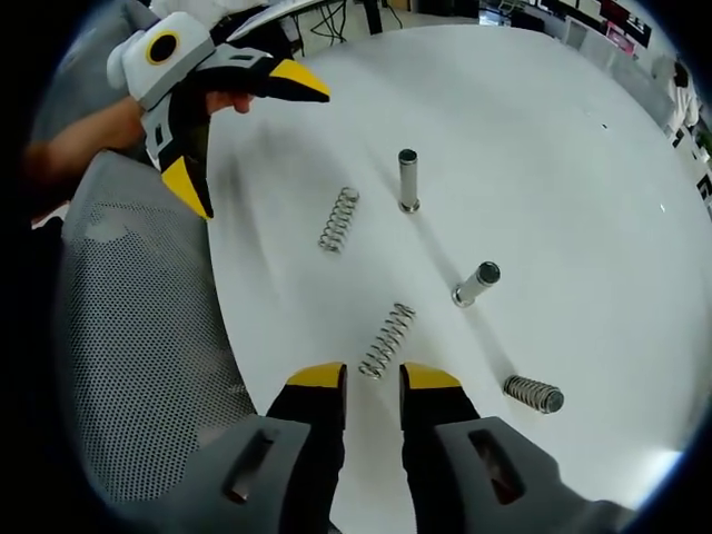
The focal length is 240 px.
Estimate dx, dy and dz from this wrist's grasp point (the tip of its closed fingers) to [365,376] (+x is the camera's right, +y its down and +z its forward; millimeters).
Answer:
(-4, 16, 25)

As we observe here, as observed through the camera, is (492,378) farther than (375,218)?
No

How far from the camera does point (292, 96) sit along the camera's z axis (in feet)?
0.43

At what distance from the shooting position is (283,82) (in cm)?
11.9

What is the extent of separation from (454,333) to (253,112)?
422 millimetres

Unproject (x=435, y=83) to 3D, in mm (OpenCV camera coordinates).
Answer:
(101, -258, 254)

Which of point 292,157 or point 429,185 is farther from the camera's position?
point 292,157

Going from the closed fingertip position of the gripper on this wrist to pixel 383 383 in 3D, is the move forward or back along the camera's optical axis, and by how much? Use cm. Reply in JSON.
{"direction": "forward", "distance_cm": 2.2}

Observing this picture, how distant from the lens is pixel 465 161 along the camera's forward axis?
19.7cm

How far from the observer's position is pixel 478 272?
10.0 cm

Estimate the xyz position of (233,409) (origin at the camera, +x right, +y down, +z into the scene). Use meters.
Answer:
(-0.125, 0.139, 0.166)

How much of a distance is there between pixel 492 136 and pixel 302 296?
0.25 meters

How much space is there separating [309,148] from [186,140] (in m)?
0.15

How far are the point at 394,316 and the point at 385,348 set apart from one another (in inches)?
0.93

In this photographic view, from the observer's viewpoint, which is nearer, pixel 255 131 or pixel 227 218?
pixel 227 218

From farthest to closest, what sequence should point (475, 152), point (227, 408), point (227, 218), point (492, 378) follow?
point (227, 218) → point (475, 152) → point (227, 408) → point (492, 378)

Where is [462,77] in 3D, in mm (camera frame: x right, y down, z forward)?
(151, -290, 257)

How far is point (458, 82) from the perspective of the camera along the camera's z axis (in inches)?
9.87

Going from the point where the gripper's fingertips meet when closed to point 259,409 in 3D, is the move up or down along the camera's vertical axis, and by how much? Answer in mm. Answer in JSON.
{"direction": "down", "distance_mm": 58}

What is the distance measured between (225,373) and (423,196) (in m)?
0.25

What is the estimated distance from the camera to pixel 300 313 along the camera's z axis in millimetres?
174

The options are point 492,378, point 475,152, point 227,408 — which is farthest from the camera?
point 475,152

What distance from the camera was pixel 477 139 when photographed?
205 mm

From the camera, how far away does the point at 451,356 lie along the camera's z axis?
14.5 cm

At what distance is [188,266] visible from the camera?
0.21 m

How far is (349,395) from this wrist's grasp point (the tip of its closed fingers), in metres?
0.04

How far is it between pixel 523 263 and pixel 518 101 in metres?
0.26
